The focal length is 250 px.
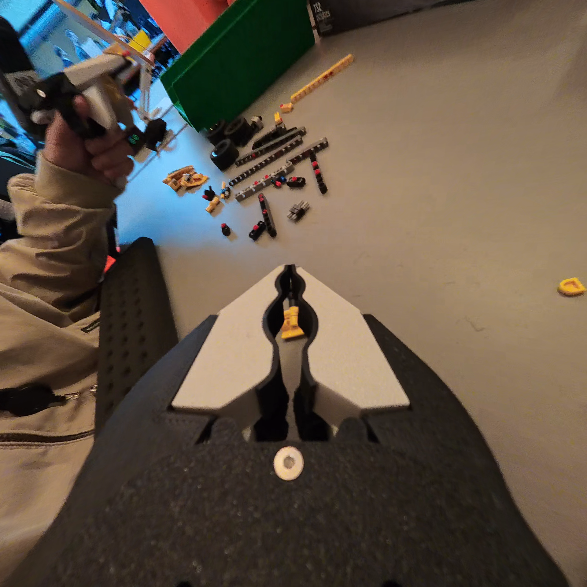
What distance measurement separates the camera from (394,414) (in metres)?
0.06

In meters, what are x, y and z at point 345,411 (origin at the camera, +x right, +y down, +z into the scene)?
(0.014, 0.031, 0.065)

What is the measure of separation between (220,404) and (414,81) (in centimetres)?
36.5

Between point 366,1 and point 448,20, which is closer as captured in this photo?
point 448,20

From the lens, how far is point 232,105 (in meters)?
0.47

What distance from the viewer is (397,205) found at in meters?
0.20

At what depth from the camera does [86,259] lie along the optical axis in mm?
369

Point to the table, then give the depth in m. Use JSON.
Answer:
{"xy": [444, 222], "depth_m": 0.176}

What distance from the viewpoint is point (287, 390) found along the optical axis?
0.571 ft

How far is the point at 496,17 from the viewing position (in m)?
0.25

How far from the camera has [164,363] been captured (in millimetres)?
76

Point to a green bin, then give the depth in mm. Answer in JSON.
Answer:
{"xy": [241, 60], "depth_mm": 431}

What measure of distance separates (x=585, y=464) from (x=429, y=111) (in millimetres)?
280

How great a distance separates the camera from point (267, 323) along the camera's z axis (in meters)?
0.09

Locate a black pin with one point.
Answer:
(293,302)

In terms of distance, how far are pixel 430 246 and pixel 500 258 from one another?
3.9 cm

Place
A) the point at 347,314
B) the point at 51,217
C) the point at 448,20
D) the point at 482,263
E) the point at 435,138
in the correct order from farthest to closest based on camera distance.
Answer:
1. the point at 51,217
2. the point at 448,20
3. the point at 435,138
4. the point at 482,263
5. the point at 347,314

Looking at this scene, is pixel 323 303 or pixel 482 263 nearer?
pixel 323 303

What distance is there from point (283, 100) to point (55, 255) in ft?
1.38

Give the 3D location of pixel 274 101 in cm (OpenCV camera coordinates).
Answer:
(-3.4, -33.9, 43.6)
